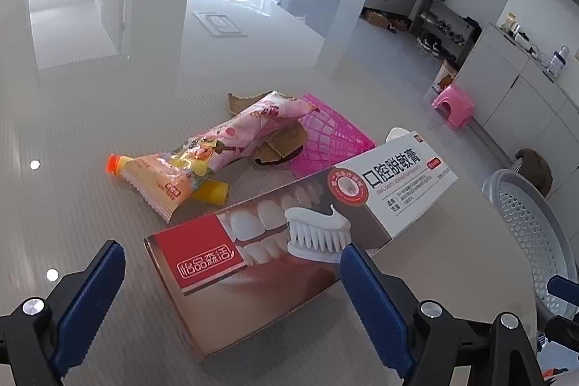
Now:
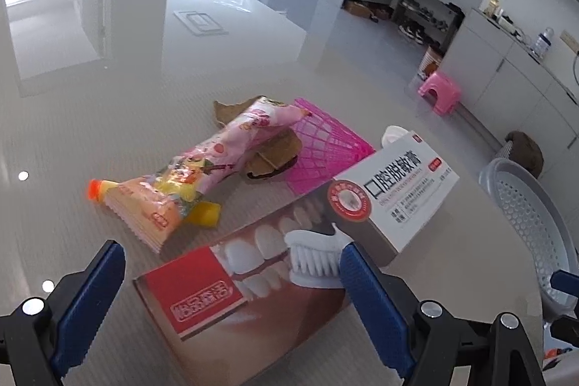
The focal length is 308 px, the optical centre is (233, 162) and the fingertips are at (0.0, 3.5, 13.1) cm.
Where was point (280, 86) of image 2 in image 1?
[293, 87]
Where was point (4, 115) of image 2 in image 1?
[23, 99]
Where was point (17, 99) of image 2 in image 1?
[34, 87]
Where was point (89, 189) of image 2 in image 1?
[108, 163]
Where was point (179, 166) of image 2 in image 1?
[192, 146]
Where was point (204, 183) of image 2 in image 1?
[215, 161]
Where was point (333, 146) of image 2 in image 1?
[336, 139]
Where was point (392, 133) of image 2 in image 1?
[396, 134]
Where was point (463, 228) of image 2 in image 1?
[459, 226]
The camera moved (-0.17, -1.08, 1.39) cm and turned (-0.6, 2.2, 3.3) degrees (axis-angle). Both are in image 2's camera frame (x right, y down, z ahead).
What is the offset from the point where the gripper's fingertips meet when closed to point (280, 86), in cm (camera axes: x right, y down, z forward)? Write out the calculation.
Match in image 1: (293, 87)
Lens distortion: small
Without the rotation = (293, 87) rotated by (0.6, -2.2, -3.3) degrees = (276, 81)
Shift in y = 81 − 86 = -5 px, too small to triangulate
Depth by eye ≈ 26.5 cm
Right of the camera ≈ 4.2 cm
Down from the camera ≈ -6.7 cm
Offset = (right, down, depth) − fingertips = (4.2, -6.7, 26.5) − (0.0, 3.5, 13.1) = (4.2, -10.2, 13.4) cm
If I closed now, would that point be between the fingertips? no
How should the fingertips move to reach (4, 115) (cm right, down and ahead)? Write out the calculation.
Match in image 1: (23, 99)
Lens distortion: too large to triangulate
Depth by eye ≈ 18.0 cm
Right of the camera ≈ -16.9 cm
Down from the camera ≈ -3.4 cm
Offset = (right, down, depth) − fingertips = (-16.9, -3.4, 18.0) − (0.0, 3.5, 13.1) = (-16.9, -6.9, 4.9) cm
If I closed now, would that point be between the fingertips? no
